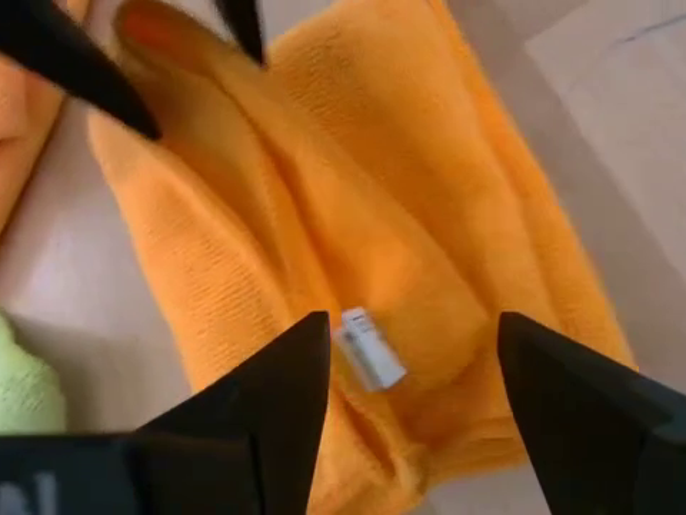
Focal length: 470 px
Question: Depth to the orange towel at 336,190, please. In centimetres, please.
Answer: ~12.7 centimetres

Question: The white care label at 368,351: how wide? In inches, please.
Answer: ~0.4 inches

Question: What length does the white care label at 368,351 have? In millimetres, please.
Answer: ~22 millimetres

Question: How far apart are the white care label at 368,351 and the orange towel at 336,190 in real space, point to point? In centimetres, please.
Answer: ~4.4 centimetres

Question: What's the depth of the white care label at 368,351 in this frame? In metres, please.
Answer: ~0.121 metres

